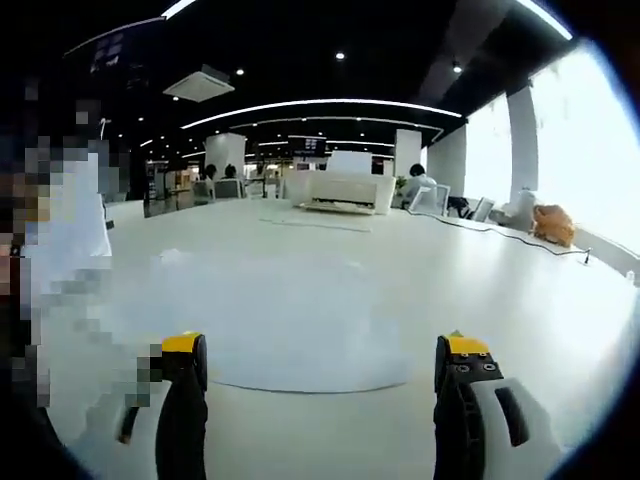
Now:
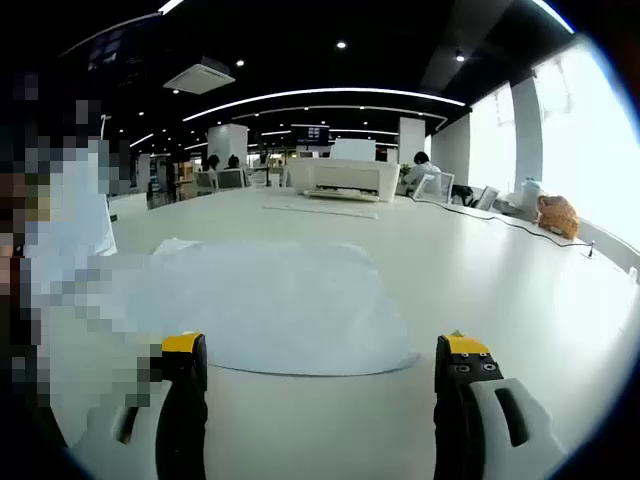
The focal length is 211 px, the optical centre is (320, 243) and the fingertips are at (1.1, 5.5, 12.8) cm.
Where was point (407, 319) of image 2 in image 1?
[402, 334]
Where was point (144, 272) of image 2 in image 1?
[140, 279]
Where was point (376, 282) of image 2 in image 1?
[371, 296]
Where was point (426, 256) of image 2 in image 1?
[421, 269]
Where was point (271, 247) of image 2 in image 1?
[266, 260]
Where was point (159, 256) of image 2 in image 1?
[155, 264]
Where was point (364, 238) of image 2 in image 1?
[360, 251]
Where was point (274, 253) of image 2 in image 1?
[269, 266]
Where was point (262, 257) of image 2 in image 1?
[257, 270]
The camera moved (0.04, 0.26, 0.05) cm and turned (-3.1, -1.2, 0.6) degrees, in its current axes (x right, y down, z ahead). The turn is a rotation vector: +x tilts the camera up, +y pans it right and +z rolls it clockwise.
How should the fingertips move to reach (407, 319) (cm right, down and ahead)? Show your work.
Same point in image 1: (402, 334)
Lens distortion: too large to triangulate
Estimated depth ~ 14.3 cm
Right of the camera ~ 6.6 cm
Down from the camera ~ 5.8 cm
From the fingertips = (right, down, depth) - fingertips = (6.6, 5.8, 14.3) - (1.1, 5.5, 12.8) = (5.5, 0.3, 1.5) cm
Between the fingers? no
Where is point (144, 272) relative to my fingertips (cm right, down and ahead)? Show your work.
Same point in image 1: (140, 279)
Lens distortion: too large to triangulate
Estimated depth ~ 17.8 cm
Right of the camera ~ -20.3 cm
Down from the camera ~ 3.4 cm
From the fingertips = (right, down, depth) - fingertips = (-20.3, 3.4, 17.8) - (1.1, 5.5, 12.8) = (-21.4, -2.1, 5.0) cm
Between the fingers? no
